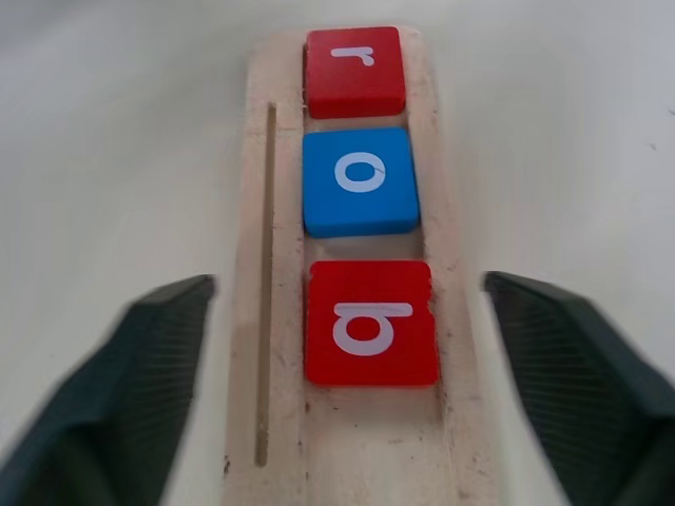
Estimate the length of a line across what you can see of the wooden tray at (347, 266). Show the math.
Physical size ≈ 5.8 cm
Opposite edges: (236, 266), (460, 266)
Size in the image = 460 - 236 = 224 px
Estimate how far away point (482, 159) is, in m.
0.13
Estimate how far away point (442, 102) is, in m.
0.14
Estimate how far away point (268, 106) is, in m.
0.13
